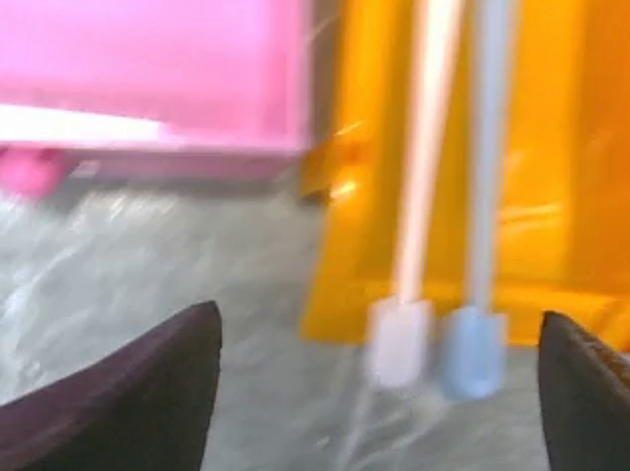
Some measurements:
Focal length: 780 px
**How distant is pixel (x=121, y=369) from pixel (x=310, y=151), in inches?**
7.2 in

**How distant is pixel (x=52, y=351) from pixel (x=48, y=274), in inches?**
1.0 in

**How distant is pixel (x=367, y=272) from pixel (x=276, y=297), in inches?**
2.1 in

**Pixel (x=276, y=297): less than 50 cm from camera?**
Yes

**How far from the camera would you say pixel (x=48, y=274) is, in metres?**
0.269 m

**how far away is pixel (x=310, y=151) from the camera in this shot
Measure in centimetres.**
28.5 cm

